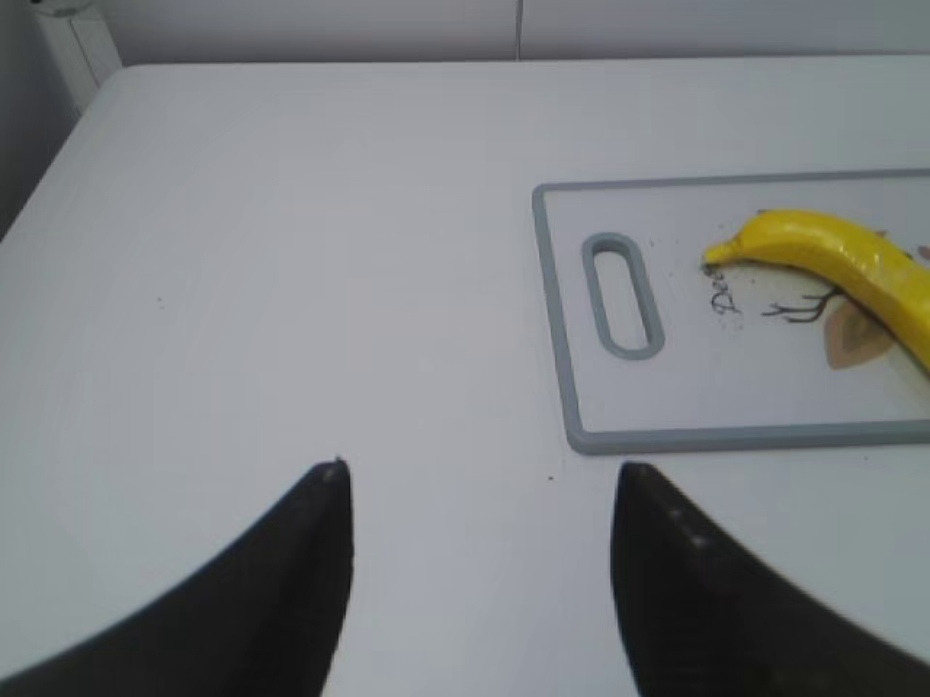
(1) How wide should I open the fingers to get around the handle in m? Answer in JSON.
Solution: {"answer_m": 0.039}
